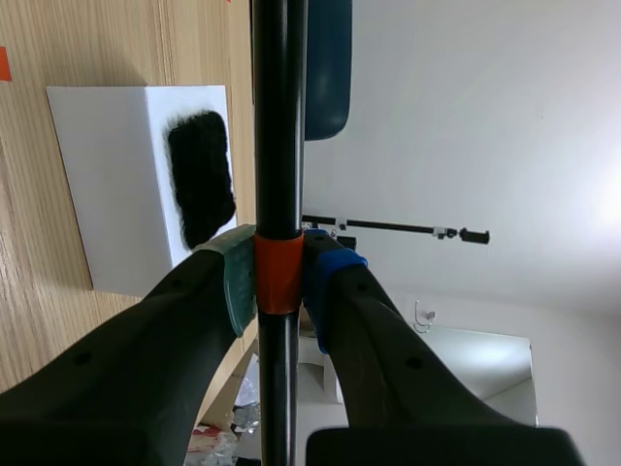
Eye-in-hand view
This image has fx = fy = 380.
From the viewpoint of this photo, the point at (240, 430) is 202 centimetres away.
Subtracting the depth of the point at (87, 88) from that of the point at (325, 127) gives 72 centimetres.
Of the point at (134, 269) and the point at (440, 39), the camera is closer to the point at (134, 269).
Ranking the point at (598, 228) and the point at (445, 45) by depth, the farther comes out as the point at (598, 228).
The actual distance between the point at (445, 45) and the point at (240, 430) is close to 203 centimetres.
